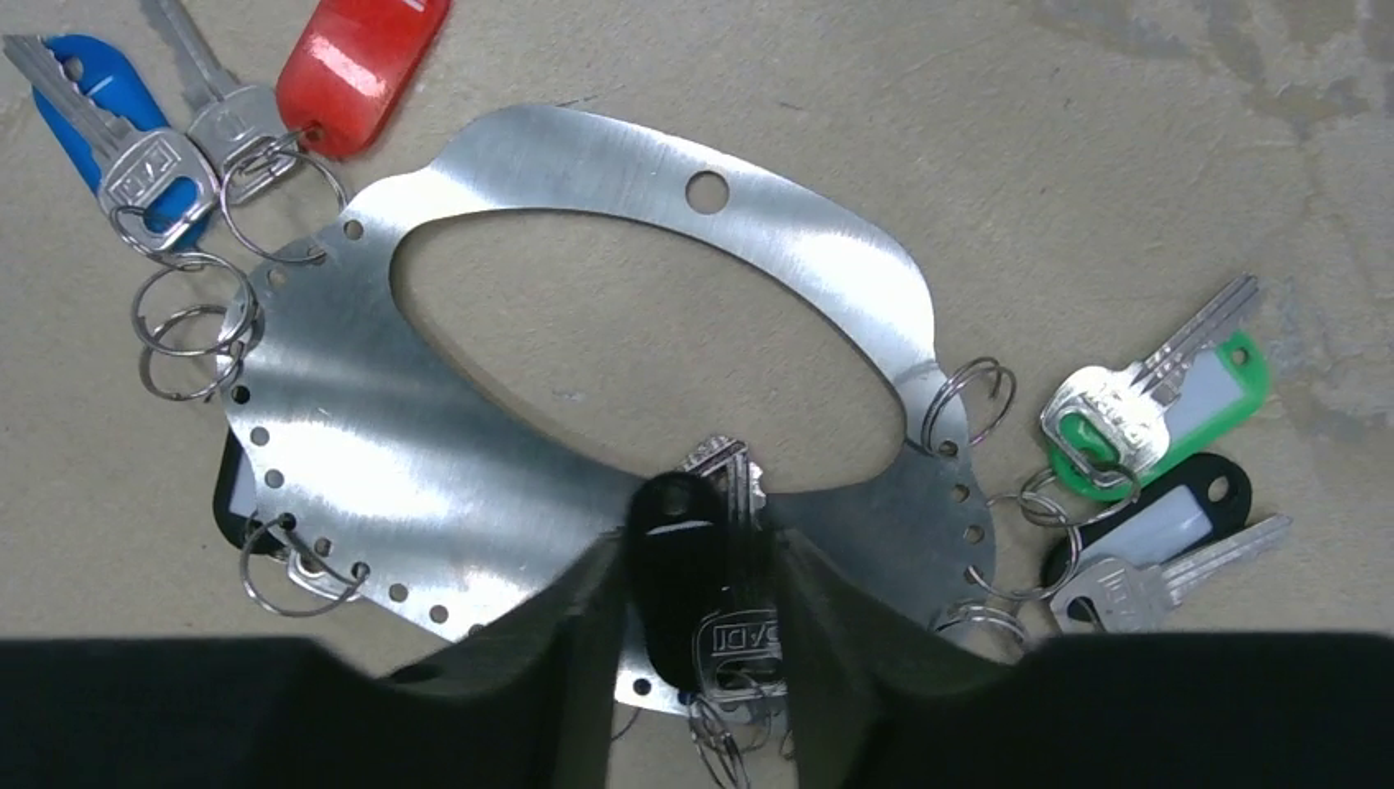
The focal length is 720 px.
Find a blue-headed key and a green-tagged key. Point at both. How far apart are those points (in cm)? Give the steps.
Blue-headed key: pixel (147, 173), depth ≈ 15.4 cm
Green-tagged key: pixel (1130, 418), depth ≈ 15.1 cm
Gap across the image ≈ 21.9 cm
Depth gap = 15.4 - 15.1 = 0.3 cm
Total distance = sqrt(gap across the image^2 + depth gap^2) = sqrt(21.9^2 + 0.3^2) = 21.9 cm
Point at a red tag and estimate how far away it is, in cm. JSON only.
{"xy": [365, 40], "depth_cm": 14.7}
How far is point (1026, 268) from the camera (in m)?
0.15
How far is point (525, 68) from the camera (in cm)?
15.0
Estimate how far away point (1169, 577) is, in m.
0.16
